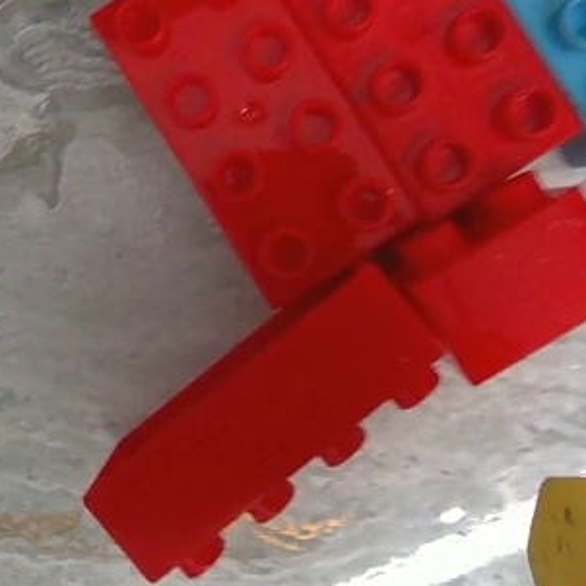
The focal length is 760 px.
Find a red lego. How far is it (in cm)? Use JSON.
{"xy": [290, 396], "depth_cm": 12.6}
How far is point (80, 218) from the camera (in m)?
0.160
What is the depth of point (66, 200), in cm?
16.0
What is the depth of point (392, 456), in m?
0.155
